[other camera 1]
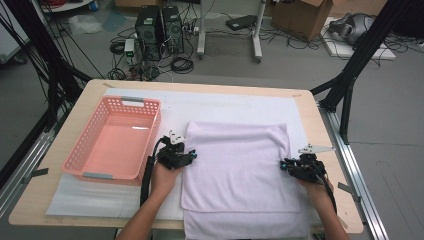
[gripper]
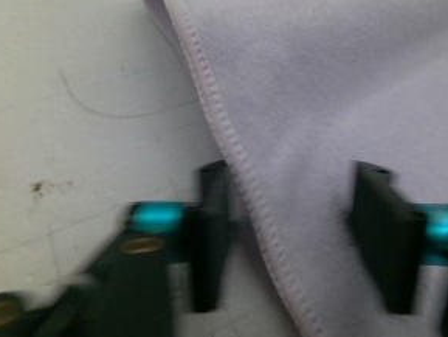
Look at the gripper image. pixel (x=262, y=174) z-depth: 9.8 cm.
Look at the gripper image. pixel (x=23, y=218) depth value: 11.2 cm.
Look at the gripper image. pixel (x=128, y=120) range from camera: 13.3 cm.
